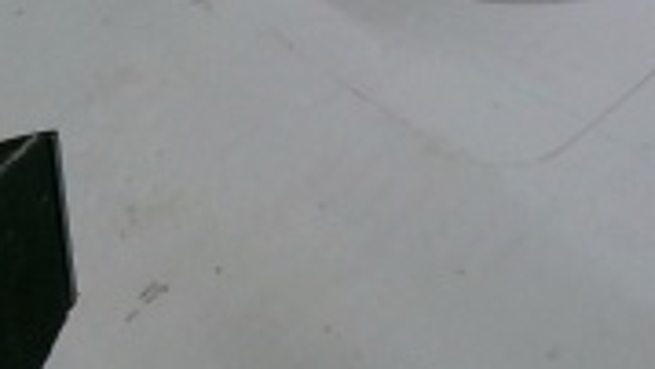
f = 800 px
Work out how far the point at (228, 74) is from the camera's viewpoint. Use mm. 300 mm
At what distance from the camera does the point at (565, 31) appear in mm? 283 mm
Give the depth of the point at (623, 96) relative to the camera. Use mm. 260 mm
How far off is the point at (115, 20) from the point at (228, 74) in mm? 71 mm
